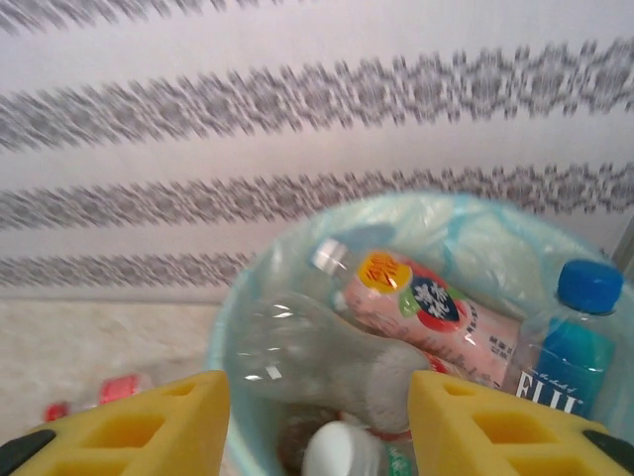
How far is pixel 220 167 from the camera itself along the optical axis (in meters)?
0.507

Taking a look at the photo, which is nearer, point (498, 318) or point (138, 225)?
point (498, 318)

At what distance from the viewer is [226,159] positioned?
499mm

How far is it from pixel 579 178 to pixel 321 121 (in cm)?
31.5

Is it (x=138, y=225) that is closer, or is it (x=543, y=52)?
(x=543, y=52)

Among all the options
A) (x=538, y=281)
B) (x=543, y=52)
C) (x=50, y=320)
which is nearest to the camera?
(x=538, y=281)

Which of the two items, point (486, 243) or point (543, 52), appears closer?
point (486, 243)

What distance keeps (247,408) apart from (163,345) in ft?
1.479

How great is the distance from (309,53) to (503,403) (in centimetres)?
40.5

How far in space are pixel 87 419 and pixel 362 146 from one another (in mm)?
437

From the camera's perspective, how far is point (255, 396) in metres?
0.234

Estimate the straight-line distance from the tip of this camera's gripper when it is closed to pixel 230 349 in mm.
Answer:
170

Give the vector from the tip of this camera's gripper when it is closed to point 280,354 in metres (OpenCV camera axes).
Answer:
(-0.022, 0.030, 0.134)

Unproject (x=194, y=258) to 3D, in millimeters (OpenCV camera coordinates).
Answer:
(-196, 26, 622)

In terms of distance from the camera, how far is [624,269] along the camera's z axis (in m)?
0.520

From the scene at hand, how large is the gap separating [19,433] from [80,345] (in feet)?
0.466

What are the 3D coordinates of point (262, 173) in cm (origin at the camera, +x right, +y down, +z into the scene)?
(-7.2, -9.0, 50.7)

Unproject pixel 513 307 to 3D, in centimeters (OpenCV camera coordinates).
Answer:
(16.2, 5.4, 31.9)

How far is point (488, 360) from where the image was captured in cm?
30.4

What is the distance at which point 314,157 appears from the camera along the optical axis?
19.04 inches

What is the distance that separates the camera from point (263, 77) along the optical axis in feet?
1.399

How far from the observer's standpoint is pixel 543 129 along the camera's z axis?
42.9 cm

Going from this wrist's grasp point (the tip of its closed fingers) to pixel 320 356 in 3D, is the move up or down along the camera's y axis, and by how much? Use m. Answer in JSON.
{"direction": "down", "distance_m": 0.033}

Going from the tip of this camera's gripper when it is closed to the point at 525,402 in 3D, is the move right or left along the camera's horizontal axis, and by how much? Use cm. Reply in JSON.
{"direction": "right", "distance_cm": 3.9}

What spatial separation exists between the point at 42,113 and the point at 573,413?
613mm

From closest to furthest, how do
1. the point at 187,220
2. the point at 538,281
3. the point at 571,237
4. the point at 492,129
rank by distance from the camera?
the point at 571,237
the point at 538,281
the point at 492,129
the point at 187,220

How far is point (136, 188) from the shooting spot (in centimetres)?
54.4
